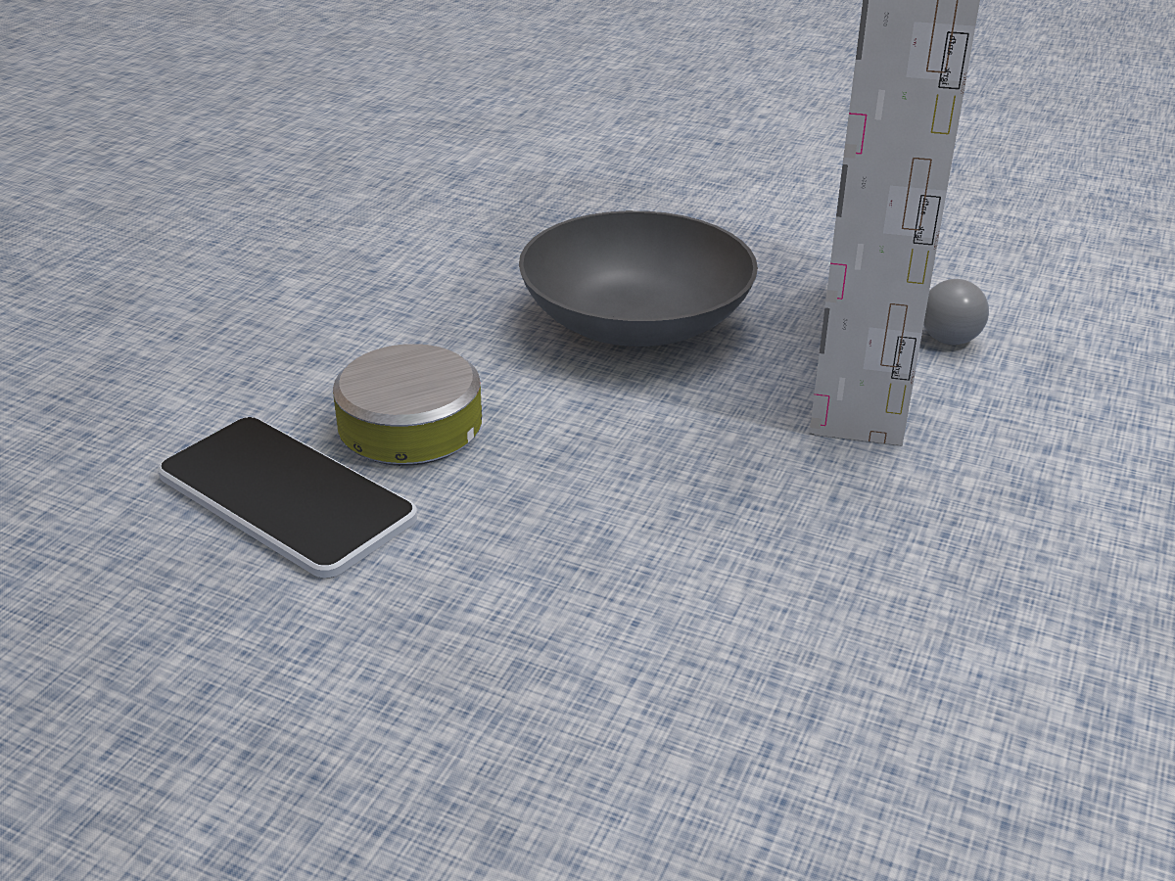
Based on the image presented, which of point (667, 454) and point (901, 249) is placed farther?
point (667, 454)

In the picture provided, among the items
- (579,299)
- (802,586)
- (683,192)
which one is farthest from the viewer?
(683,192)

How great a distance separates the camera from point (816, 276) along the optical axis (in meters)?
0.936

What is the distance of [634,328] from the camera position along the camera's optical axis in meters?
0.804

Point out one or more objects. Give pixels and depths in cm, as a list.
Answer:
- can (407, 404): 73.4 cm
- ball (956, 311): 83.1 cm

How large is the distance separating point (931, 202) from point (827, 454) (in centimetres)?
15.9

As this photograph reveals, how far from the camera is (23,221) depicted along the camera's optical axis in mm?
1004

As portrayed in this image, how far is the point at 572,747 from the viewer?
1.886ft

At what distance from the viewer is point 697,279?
90.7cm

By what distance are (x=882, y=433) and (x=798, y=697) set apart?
0.216 m

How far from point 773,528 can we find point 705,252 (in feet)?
0.905

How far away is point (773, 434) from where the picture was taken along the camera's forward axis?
774 millimetres

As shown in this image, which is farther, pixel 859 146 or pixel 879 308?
pixel 879 308

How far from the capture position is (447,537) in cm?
69.3

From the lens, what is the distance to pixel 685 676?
2.002 feet

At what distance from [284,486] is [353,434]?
5.0cm

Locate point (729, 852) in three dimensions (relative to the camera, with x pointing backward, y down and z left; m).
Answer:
(-0.530, 0.167, -0.058)

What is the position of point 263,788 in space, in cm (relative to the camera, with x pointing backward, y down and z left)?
(-55.6, 14.8, 13.8)
